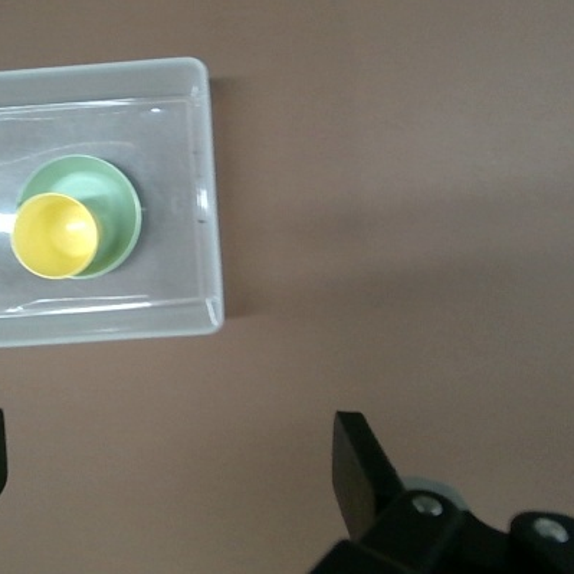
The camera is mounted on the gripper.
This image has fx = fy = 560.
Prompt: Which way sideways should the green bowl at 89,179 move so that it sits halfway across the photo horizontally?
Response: right

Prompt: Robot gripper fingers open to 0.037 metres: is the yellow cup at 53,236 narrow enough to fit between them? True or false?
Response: false

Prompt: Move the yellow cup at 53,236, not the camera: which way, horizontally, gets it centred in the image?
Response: right

